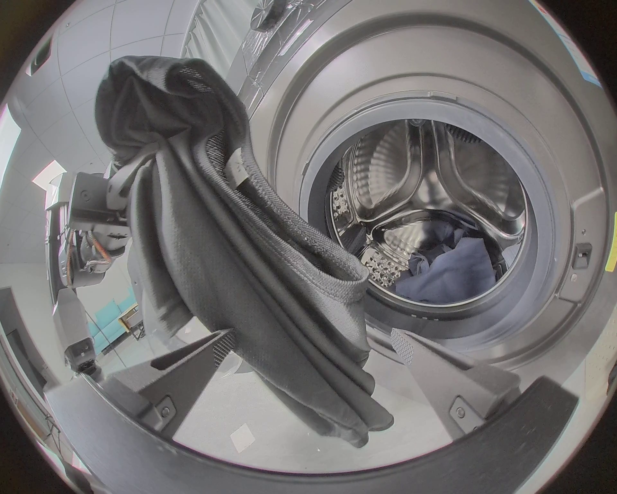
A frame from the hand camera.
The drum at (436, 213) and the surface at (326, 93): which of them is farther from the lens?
the drum at (436, 213)
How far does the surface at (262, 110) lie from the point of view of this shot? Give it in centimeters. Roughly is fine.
18 centimeters
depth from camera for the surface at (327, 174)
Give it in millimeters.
218 millimeters
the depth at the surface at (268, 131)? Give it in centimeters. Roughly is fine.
20 centimeters
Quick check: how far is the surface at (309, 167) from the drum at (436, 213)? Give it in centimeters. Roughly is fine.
35 centimeters
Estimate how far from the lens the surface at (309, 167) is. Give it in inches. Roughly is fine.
8 inches
